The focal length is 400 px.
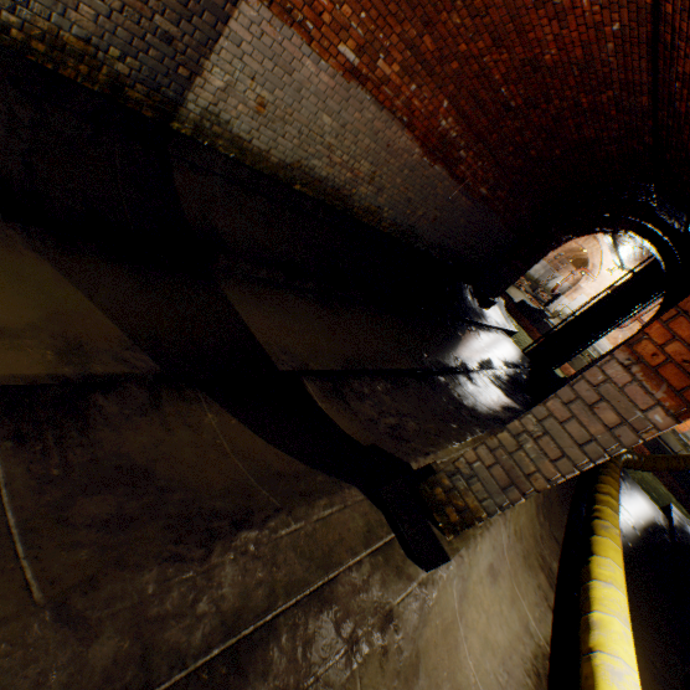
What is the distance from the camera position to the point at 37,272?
2.87 meters

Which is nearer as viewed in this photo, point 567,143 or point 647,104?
point 647,104

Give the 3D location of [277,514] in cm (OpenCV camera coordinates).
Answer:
(-41, 100, 233)

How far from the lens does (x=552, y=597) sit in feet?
14.5

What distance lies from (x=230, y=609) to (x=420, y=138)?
273 inches

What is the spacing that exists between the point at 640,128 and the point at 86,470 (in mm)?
9112

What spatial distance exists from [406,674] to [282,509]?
4.00 feet

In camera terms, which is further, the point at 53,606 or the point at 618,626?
the point at 618,626

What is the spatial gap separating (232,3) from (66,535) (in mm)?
4750

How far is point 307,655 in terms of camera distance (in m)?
1.91

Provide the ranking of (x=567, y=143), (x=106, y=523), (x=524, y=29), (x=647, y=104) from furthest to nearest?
(x=567, y=143)
(x=647, y=104)
(x=524, y=29)
(x=106, y=523)

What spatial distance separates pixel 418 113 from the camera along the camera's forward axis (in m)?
6.20

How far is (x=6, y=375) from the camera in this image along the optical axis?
2.26 meters

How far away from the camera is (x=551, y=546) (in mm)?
5099

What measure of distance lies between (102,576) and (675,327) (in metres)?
2.96

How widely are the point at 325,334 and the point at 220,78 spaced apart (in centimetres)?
317

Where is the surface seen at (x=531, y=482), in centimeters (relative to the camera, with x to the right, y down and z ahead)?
(116, 86, 256)

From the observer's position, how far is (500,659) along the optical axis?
3227 mm

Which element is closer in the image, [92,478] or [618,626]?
[92,478]

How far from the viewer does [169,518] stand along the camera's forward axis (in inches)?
79.5

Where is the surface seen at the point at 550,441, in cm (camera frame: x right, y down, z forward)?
(125, 59, 251)

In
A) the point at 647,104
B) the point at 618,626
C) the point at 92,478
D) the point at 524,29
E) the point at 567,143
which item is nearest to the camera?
the point at 92,478

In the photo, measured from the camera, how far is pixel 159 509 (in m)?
2.05
